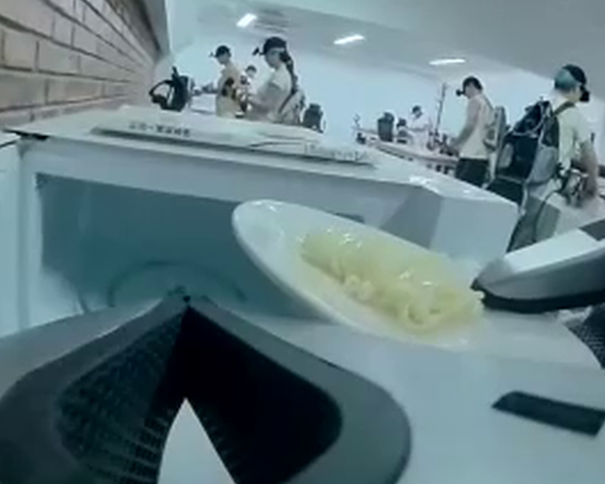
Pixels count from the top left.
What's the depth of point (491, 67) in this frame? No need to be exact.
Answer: 389 cm
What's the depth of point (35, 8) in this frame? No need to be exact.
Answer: 31 cm
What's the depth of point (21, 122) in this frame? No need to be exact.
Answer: 37 cm
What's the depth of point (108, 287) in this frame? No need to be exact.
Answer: 40 cm
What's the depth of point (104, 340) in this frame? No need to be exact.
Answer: 8 cm
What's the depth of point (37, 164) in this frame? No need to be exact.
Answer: 21 cm
